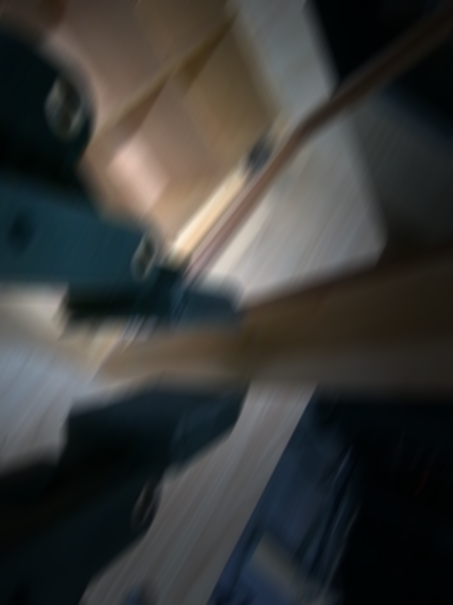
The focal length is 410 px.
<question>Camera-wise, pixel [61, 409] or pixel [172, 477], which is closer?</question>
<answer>pixel [61, 409]</answer>
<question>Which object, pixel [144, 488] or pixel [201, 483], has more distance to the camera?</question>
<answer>pixel [201, 483]</answer>
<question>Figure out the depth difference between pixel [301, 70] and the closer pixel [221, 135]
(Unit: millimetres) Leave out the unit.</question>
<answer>108</answer>
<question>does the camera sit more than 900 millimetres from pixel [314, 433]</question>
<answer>yep</answer>
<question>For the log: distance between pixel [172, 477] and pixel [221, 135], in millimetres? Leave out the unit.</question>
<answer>282</answer>
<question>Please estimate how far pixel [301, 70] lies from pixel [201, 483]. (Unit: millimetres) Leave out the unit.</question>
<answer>425</answer>
